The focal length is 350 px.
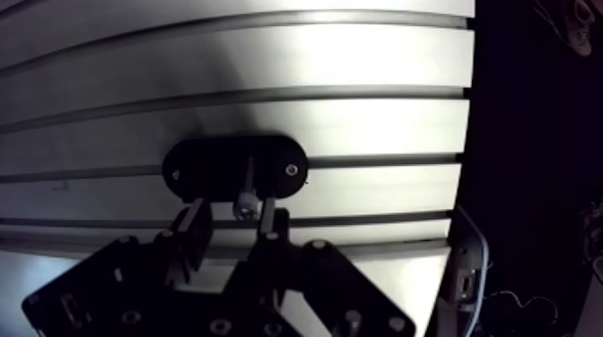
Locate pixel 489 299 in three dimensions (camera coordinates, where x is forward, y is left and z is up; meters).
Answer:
(1.625, -1.074, -0.685)

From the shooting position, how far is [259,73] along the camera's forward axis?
0.696 ft

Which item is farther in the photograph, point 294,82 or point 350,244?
point 350,244

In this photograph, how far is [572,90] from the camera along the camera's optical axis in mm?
1111

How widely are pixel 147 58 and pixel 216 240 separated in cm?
15.2

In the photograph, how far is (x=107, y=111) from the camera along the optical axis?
227 millimetres

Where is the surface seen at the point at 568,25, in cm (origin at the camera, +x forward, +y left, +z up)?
(96.2, -108.8, 61.4)

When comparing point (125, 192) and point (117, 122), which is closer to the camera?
point (117, 122)

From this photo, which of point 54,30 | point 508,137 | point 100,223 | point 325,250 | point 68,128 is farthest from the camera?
point 508,137

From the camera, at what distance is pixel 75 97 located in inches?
8.50

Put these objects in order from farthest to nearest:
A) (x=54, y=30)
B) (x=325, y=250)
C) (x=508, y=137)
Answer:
(x=508, y=137) → (x=54, y=30) → (x=325, y=250)

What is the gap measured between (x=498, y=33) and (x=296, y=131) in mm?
1210

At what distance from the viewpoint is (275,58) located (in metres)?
0.21

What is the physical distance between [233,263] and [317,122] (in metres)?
0.13

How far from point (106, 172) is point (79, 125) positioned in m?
0.04

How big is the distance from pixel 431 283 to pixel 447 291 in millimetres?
32

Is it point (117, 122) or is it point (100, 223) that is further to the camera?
point (100, 223)

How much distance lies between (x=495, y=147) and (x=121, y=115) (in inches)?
54.54

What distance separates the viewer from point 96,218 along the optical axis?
265mm

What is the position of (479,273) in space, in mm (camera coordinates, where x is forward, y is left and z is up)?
(268, -162, -86)

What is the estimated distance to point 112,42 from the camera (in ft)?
0.67

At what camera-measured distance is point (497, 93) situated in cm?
114.0

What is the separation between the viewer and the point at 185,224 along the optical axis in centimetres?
14.6
